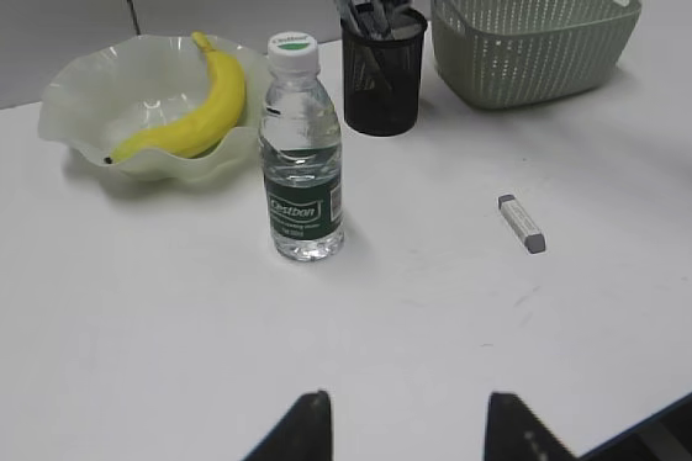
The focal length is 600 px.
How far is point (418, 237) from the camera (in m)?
0.513
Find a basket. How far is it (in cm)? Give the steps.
Location: (506, 52)
Edge pixels: (436, 54), (619, 54)
Apparent size = 619 - 436 = 183 px
Real size ~ 19.5 cm
Distance from the camera = focal length * real size / apparent size = 600 * 19.5 / 183 = 63.9 cm
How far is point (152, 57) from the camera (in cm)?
60.9
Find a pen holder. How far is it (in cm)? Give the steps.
Location: (383, 68)
Edge pixels: (343, 74), (419, 72)
Apparent size = sqrt((419 - 343)**2 + (74 - 72)**2) = 76 px
Real size ~ 7.4 cm
Distance from the camera = focal length * real size / apparent size = 600 * 7.4 / 76 = 58.4 cm
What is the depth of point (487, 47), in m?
0.587
